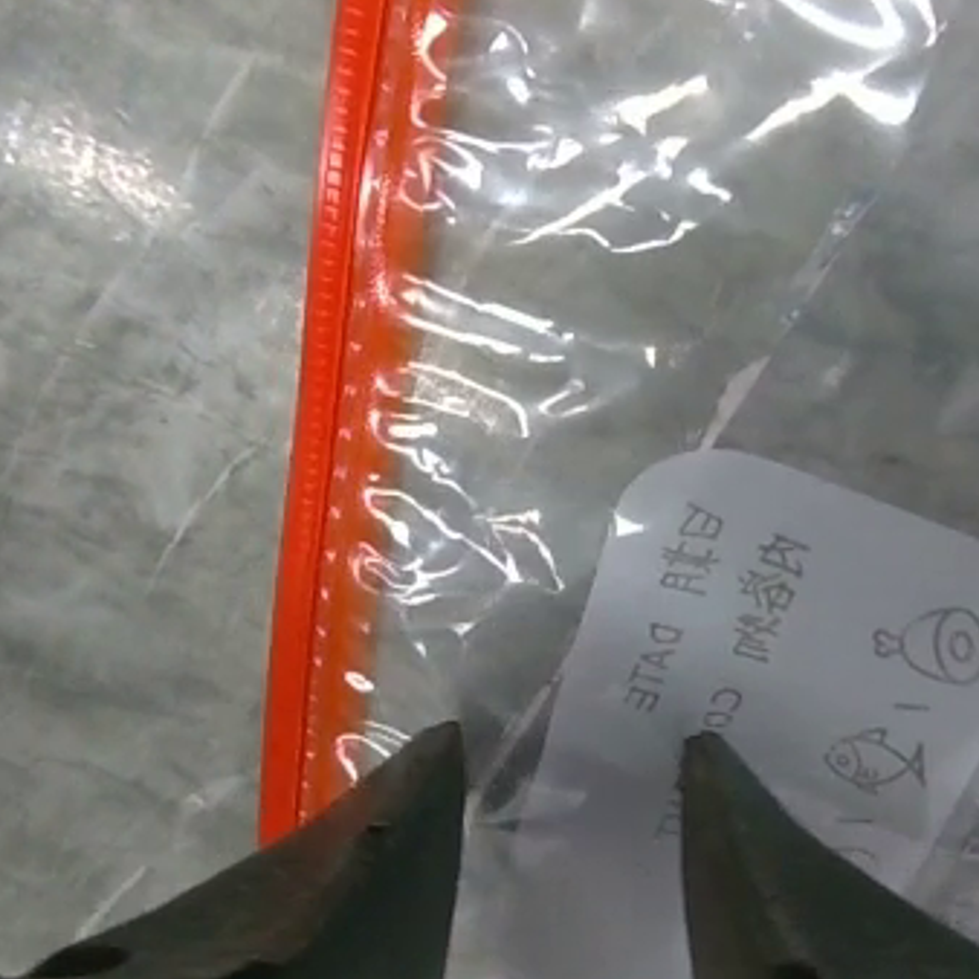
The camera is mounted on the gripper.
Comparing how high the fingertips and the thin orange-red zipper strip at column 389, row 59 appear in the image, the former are lower.
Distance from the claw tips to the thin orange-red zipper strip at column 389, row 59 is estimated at 9 centimeters.
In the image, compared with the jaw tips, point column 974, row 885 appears lower.
